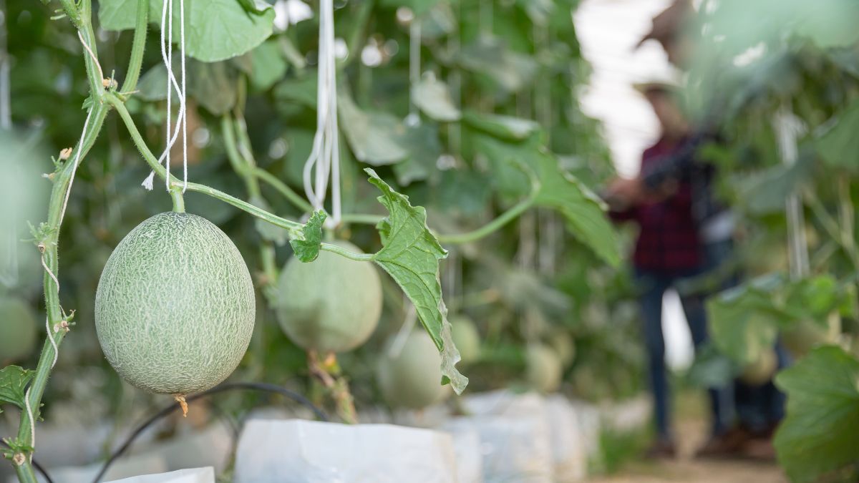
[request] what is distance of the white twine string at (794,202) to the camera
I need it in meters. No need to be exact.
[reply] 3.8 meters
